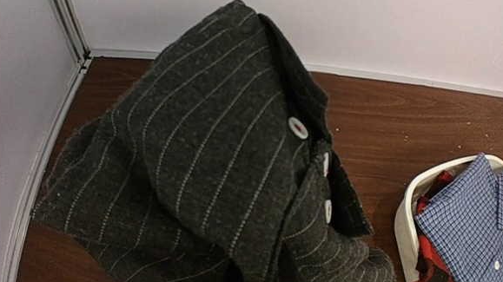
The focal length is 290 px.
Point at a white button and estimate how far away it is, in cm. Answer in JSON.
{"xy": [300, 130], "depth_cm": 11.1}
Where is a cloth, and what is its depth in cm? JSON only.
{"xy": [192, 191], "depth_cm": 8.6}
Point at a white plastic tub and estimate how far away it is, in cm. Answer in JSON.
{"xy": [404, 226], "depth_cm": 33.2}
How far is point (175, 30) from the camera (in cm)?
54.6
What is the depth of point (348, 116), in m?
0.520
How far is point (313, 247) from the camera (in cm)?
9.0
